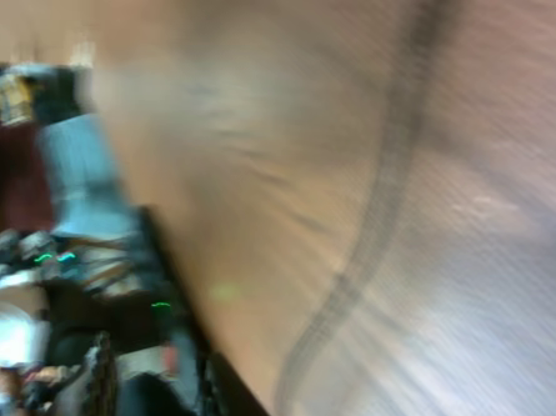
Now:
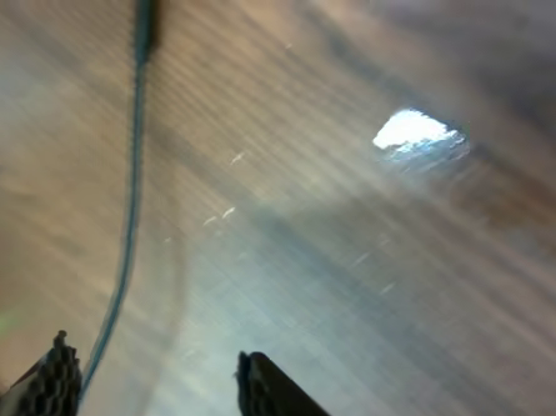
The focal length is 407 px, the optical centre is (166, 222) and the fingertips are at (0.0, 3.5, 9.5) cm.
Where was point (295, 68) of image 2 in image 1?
out of view
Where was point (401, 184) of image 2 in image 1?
out of view
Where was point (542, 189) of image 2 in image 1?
out of view
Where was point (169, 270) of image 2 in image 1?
[418, 263]
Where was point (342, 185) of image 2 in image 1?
out of view
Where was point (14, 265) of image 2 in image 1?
[254, 237]
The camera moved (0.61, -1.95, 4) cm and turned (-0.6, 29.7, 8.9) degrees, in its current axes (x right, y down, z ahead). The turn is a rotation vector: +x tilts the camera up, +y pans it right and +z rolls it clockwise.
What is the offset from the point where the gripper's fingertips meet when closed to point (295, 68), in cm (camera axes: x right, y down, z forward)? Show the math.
In image 1: out of view, so can't triangulate
Estimated depth ≈ 14.1 cm
Right of the camera = (x - centre x) · depth / focal length = (295 - 166) · 14.1 / 407 = 4.5 cm
Down from the camera = (y - centre y) · depth / focal length = (68 - 222) · 14.1 / 407 = -5.3 cm
From the fingertips = (right, down, depth) - fingertips = (4.5, -5.3, 14.1) - (0.0, 3.5, 9.5) = (4.5, -8.8, 4.6) cm
If I closed now, would that point be between the fingertips? no
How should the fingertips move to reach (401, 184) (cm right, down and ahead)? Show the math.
In image 1: out of view, so can't triangulate
Estimated depth ≈ 13.1 cm
Right of the camera = (x - centre x) · depth / focal length = (401 - 166) · 13.1 / 407 = 7.6 cm
Down from the camera = (y - centre y) · depth / focal length = (184 - 222) · 13.1 / 407 = -1.2 cm
From the fingertips = (right, down, depth) - fingertips = (7.6, -1.2, 13.1) - (0.0, 3.5, 9.5) = (7.6, -4.7, 3.6) cm
If I closed now, would that point be between the fingertips? no
